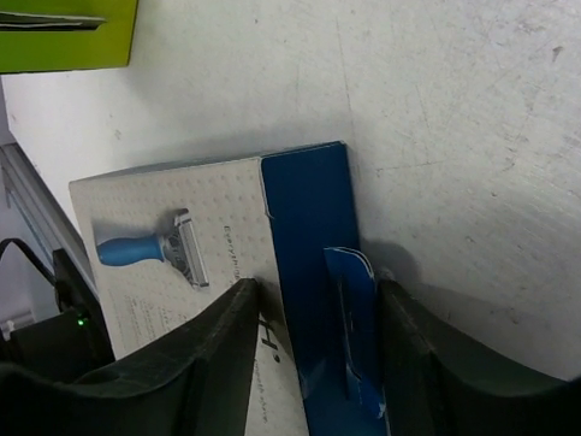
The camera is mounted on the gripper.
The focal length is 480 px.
camera to point column 302, row 393 distance pls It's roughly 14.2 cm from the lens.
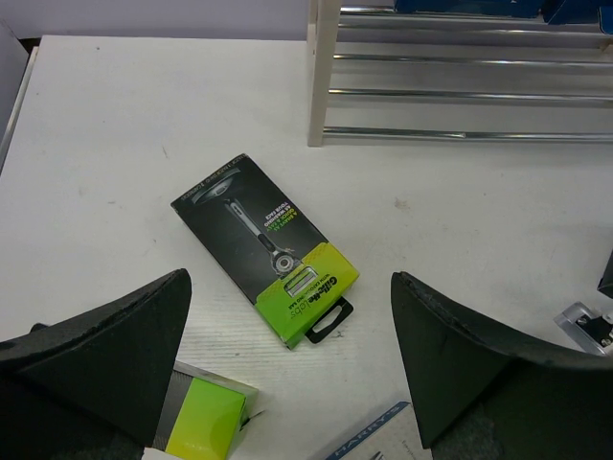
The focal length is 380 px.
camera to point column 505, row 222 distance pls It's roughly 44.9 cm from the lens.
